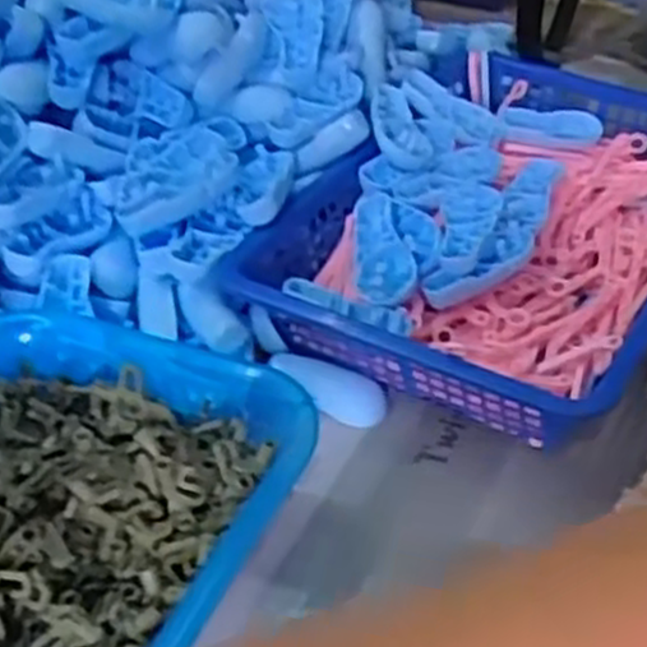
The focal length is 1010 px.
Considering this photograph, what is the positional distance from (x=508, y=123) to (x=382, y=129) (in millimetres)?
94

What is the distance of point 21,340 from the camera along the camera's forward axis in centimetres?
50.7

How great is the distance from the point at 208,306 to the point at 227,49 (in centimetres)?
17.4

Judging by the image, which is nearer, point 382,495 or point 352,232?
point 382,495

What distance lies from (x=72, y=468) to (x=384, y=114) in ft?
0.90

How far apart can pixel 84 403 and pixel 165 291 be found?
85 millimetres

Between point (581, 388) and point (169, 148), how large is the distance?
0.27 meters

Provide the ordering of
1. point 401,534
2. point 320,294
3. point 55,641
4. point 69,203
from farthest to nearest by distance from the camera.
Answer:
point 69,203, point 320,294, point 401,534, point 55,641

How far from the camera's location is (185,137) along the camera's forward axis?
59.7cm

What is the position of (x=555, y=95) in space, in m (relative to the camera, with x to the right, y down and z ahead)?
(0.153, -0.150, 0.653)

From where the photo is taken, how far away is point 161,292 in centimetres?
55.2

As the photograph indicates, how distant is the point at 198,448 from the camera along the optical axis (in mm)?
466

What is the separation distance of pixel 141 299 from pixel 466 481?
0.20 m

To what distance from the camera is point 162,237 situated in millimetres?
557

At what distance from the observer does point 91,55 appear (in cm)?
60.6

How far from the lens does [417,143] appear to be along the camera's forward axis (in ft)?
1.95

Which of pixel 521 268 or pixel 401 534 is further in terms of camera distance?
pixel 521 268

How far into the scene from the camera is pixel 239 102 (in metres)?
0.62

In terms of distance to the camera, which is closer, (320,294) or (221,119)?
(320,294)

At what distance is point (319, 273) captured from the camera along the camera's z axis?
58.8cm

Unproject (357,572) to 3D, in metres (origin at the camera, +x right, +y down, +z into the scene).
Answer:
(0.016, 0.112, 0.452)

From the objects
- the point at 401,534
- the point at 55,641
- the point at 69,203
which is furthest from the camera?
the point at 69,203

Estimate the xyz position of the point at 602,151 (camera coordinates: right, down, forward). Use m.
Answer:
(0.180, -0.112, 0.636)
